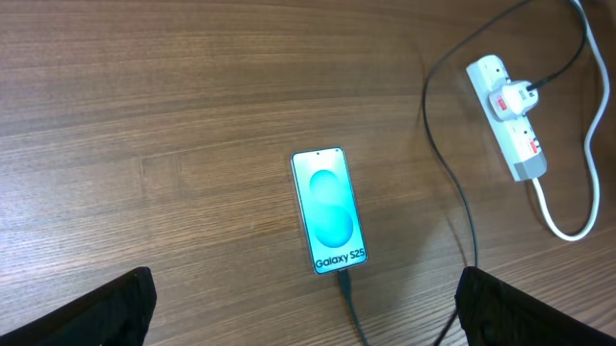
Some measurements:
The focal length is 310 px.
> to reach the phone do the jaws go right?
yep
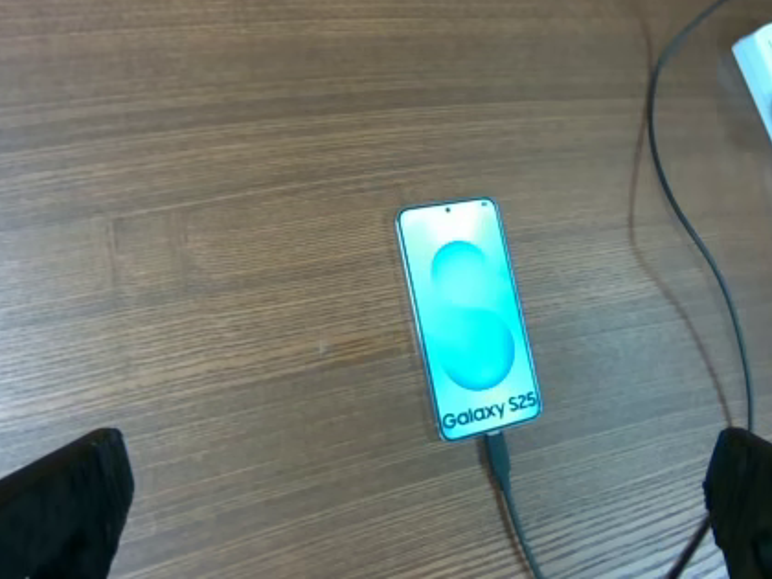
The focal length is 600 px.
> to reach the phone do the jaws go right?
yep
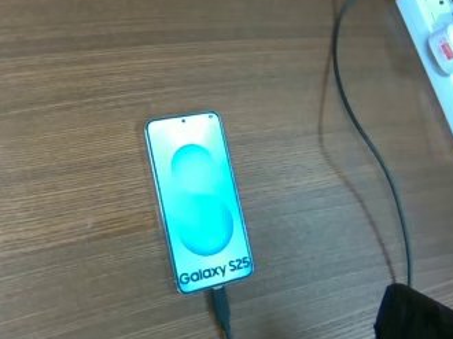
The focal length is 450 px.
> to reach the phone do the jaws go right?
yep
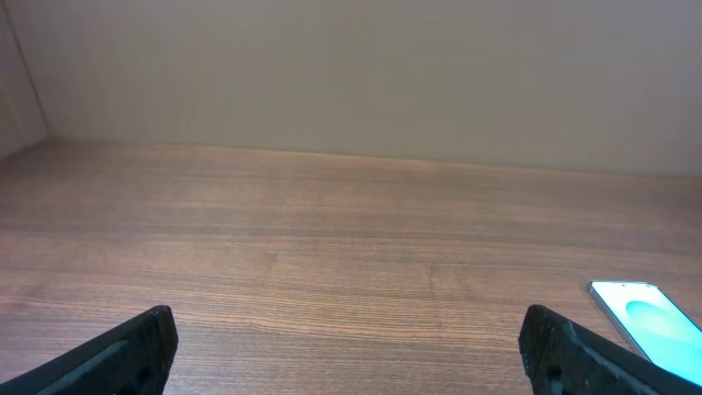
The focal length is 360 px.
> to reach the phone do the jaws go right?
yep
